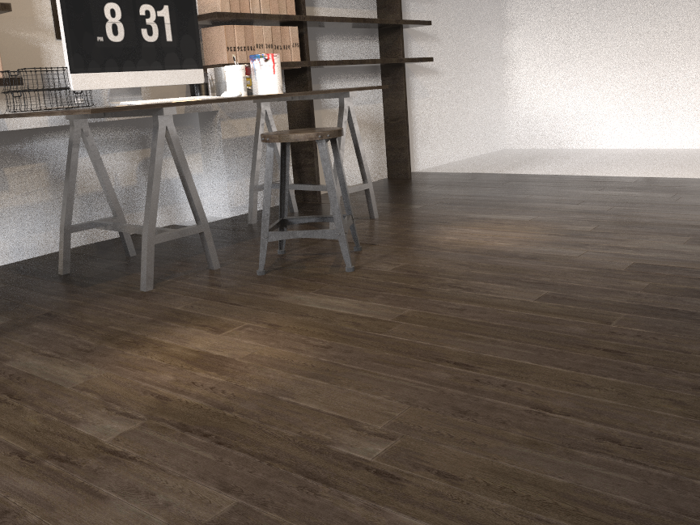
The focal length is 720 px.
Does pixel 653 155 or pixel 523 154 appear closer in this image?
pixel 653 155

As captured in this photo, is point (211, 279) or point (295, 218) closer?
point (211, 279)

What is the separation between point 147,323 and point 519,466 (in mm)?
1334

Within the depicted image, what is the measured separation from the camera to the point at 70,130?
2926 mm

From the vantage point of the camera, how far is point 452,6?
558 cm

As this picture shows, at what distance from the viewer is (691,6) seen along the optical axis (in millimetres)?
5269

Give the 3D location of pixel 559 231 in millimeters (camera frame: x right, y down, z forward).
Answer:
(894, -132, 3043)

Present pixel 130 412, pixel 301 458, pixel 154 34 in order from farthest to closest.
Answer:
pixel 154 34
pixel 130 412
pixel 301 458

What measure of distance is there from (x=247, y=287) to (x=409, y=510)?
1481 mm

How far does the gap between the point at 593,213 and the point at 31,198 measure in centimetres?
261

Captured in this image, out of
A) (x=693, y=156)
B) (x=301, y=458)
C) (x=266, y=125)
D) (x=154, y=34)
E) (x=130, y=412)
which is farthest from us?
(x=693, y=156)

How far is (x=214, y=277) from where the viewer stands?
2722 millimetres

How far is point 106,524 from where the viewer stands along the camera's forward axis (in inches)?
47.8

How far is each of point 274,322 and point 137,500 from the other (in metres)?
0.92

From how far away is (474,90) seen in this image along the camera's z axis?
19.6 ft

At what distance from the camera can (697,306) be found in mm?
2008

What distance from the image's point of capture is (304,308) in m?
2.27

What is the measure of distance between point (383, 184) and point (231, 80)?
1.79 m

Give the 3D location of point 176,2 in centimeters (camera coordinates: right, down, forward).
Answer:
(-74, -111, 301)

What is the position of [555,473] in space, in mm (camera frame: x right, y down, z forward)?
(353, 362, 1250)

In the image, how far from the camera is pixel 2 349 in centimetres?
210

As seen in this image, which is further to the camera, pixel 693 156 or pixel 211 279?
pixel 693 156

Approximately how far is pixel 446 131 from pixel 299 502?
15.6 feet
